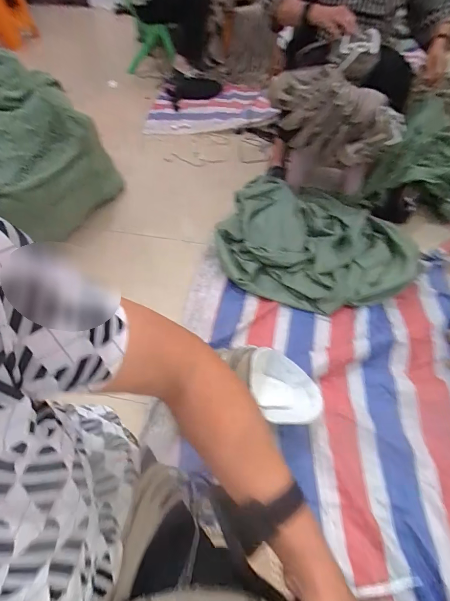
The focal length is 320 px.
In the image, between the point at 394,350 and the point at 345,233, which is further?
the point at 345,233

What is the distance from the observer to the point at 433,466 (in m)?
0.717

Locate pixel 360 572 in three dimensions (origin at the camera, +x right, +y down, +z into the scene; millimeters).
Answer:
(262, 525, 615)

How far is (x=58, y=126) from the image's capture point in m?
0.947

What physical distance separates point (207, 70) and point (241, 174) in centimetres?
102.5

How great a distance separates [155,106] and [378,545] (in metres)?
2.227

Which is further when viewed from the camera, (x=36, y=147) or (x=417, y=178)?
(x=417, y=178)

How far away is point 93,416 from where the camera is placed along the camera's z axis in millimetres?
410

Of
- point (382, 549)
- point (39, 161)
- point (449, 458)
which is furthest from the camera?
point (39, 161)

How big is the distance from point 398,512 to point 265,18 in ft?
5.193

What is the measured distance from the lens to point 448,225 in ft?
3.978

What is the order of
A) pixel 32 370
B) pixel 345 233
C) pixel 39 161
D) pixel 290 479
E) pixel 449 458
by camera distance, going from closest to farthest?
pixel 32 370, pixel 290 479, pixel 449 458, pixel 39 161, pixel 345 233

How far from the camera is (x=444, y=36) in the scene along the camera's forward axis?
3.525 feet

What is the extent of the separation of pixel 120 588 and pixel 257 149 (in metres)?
1.645

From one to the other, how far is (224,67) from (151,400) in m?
1.986

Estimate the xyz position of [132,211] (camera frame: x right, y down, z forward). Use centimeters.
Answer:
(-38.2, -36.7, 131.2)

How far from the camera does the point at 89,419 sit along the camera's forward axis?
1.320 ft

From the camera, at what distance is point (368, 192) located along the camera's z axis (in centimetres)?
126.7

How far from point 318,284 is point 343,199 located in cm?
48.9

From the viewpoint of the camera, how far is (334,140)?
104.3 centimetres

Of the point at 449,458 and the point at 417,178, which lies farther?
the point at 417,178

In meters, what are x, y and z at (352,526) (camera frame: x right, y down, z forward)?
(0.264, 0.470, 0.661)

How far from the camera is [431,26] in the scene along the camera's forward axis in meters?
1.191
